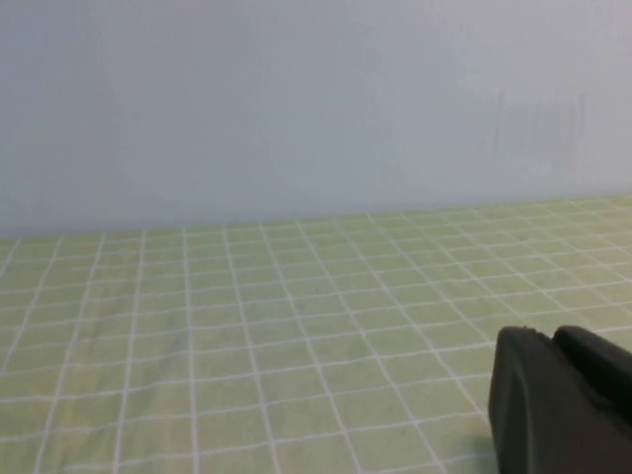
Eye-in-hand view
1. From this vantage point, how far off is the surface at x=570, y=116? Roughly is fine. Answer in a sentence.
I'd estimate 778 mm.
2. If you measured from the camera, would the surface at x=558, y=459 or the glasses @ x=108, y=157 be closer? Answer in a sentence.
I don't see the glasses anywhere in the frame.
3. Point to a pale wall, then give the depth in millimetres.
x=298, y=99, 701 mm
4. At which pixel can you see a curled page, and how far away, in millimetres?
No curled page in view, so I can't say.
